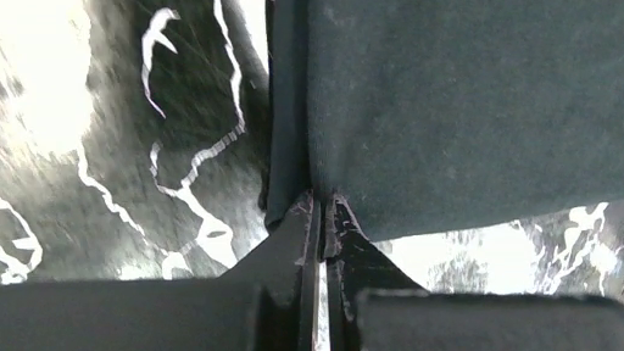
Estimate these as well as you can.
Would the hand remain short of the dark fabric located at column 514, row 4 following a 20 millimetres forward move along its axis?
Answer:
Yes
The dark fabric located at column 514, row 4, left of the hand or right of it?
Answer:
right
